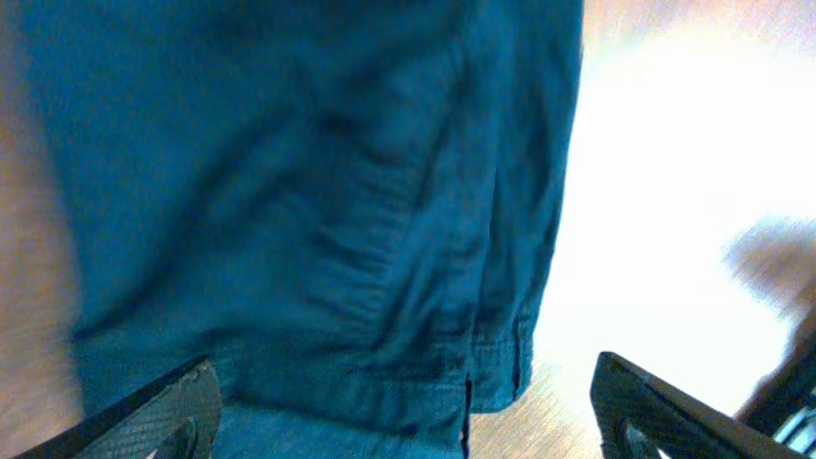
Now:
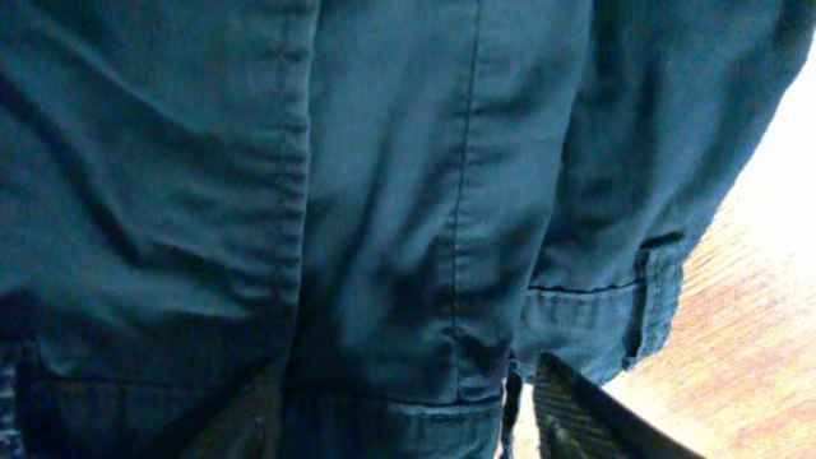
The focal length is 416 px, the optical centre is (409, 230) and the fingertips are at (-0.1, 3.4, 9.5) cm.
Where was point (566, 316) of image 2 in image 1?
[486, 360]
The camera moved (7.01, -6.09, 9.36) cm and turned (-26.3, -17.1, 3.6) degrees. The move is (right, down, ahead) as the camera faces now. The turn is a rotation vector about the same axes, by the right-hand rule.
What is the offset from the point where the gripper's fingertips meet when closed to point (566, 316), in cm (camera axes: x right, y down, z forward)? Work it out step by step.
In image 1: (486, 360)
Lens distortion: small
With the camera's turn undone = (486, 360) rotated by (26.3, 17.1, -3.6) degrees = (626, 157)
Parallax in y = 157 - 316 = -159 px
Pixels from centre = 157 - 230 = -73 px
Depth = (focal length · move down - pixels from centre · move ahead) / parallax = (416 · (-6.09) - (-73) · 9.36) / (-159) = (-2533.44 - (-683.28)) / (-159) = -1850.16 / (-159) = 11.6 cm
Right of the camera = (x - centre x) · depth / focal length = (566 - 409) · 11.6 / 416 = 4.4 cm
Down from the camera = (y - centre y) · depth / focal length = (316 - 230) · 11.6 / 416 = 2.4 cm
From the fingertips = (right, down, depth) - fingertips = (4.4, 2.4, 11.6) - (-0.1, 3.4, 9.5) = (4.5, -1.0, 2.1) cm
Between the fingers? no
